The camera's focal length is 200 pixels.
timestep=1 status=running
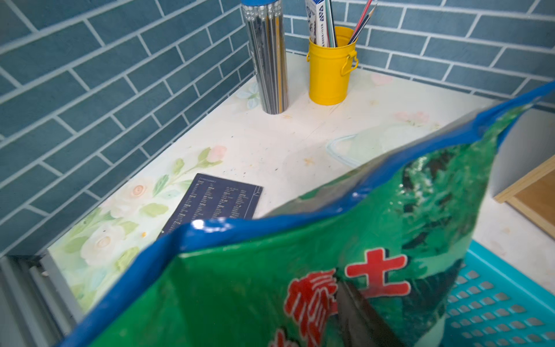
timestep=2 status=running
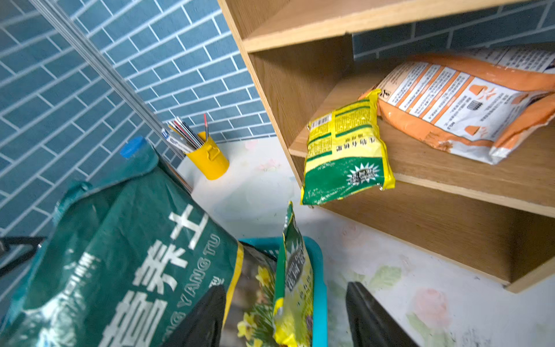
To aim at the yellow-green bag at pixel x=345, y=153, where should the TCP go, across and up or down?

78 millimetres to the right / 8 millimetres up.

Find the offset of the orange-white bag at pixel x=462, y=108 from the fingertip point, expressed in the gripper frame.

197 millimetres to the right / 58 millimetres up / 161 millimetres forward.

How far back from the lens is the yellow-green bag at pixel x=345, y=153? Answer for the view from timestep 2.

237 millimetres.

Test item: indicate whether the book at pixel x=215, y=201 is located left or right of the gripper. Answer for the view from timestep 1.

Left.

